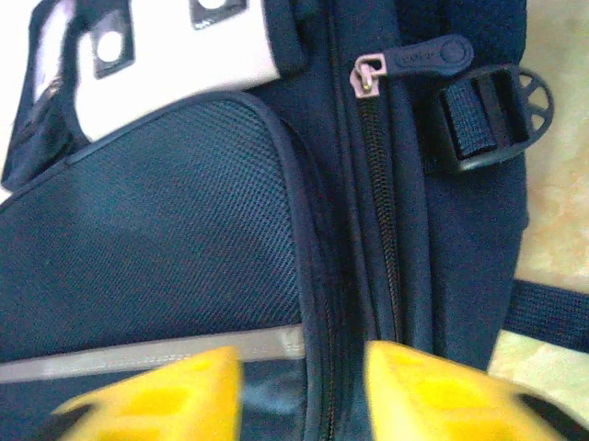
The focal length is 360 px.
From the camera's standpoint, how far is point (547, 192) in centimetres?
15.8

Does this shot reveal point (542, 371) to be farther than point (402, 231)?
Yes

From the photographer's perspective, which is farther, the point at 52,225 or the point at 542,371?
the point at 52,225

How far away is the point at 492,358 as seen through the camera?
0.530 feet

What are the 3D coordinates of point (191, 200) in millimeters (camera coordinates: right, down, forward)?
(-40, -8, 137)

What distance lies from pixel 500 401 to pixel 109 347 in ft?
0.508

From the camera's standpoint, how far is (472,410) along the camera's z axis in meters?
0.061

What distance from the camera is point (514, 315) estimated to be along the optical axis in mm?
159

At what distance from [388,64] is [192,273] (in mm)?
107

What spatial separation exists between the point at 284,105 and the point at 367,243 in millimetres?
66

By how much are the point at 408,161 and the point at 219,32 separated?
9.1 cm

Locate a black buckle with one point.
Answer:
[488,119]

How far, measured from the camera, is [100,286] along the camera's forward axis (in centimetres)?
16.3

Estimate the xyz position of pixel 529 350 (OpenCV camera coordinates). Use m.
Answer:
(0.102, 0.057, 0.156)

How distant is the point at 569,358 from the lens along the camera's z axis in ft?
0.487

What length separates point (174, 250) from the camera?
0.140m

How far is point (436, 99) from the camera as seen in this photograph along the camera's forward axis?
139 millimetres

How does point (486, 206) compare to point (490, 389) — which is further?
point (486, 206)
